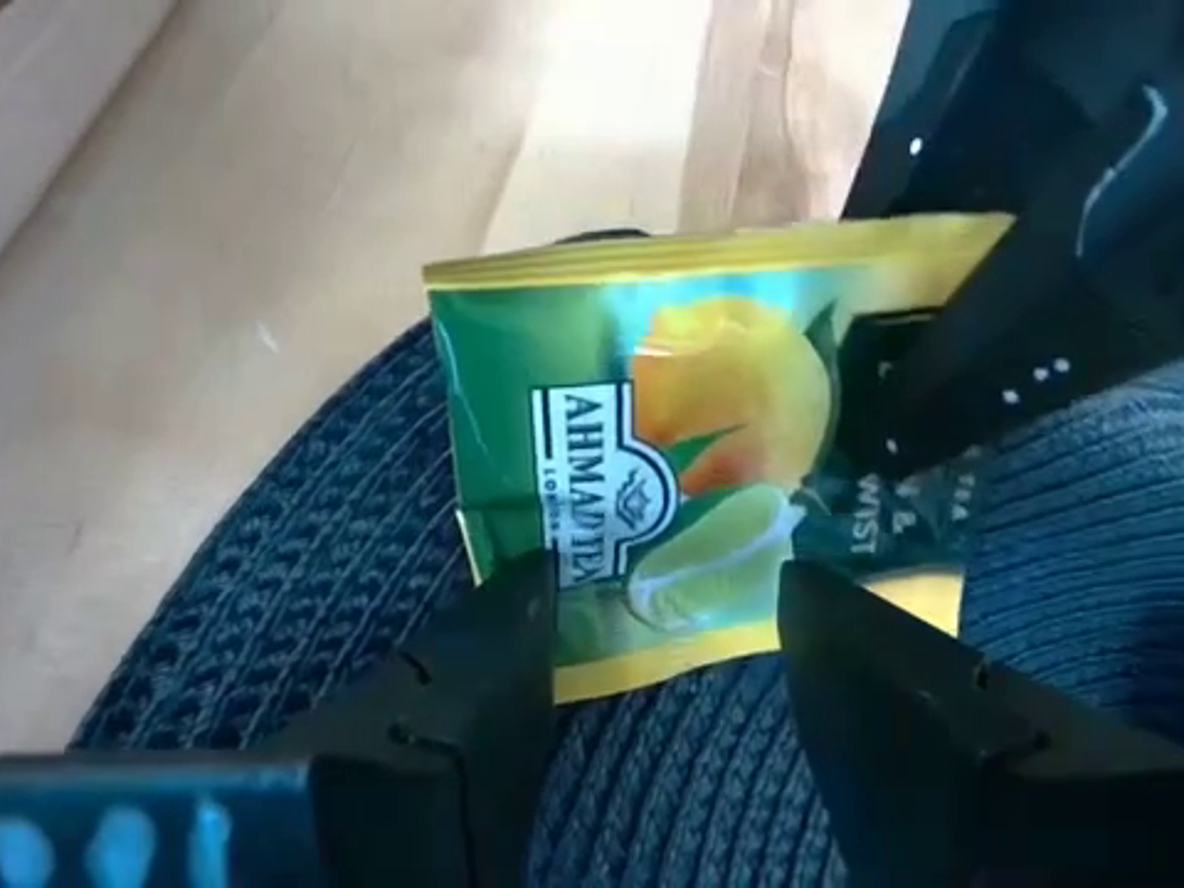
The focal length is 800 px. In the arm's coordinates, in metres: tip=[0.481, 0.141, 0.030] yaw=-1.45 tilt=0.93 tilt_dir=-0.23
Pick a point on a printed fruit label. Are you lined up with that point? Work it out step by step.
Printed fruit label: pixel (659, 445)
Spot straight below the gripper: (675, 590)
Gap right in the image ~ -0.010 m
Gap up in the image ~ 0.013 m
Image right, in the arm's axes = (cos(yaw), sin(yaw)) = (cos(-1.45), sin(-1.45)) = (0.121, -0.993)
Image up, in the arm's axes = (-sin(yaw), cos(yaw)) = (0.993, 0.121)
Move = gap right * image right + gap up * image up = -0.010 * (0.121, -0.993) + 0.013 * (0.993, 0.121) = (0.012, 0.012) m
New position = tip + move = (0.481, 0.141) + (0.012, 0.012) = (0.493, 0.153) m
Length of the move = sqrt(0.012**2 + 0.012**2) = 0.017 m
Lined up (within 0.02 m)? 0.017 < 0.02, so yes
